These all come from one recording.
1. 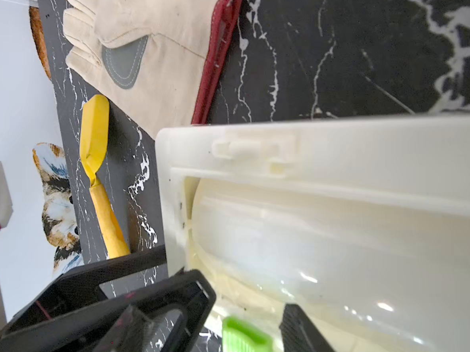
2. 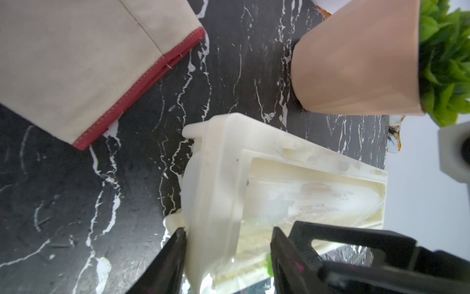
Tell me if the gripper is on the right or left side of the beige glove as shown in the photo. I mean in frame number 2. right
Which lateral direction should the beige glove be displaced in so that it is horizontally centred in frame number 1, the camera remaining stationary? right
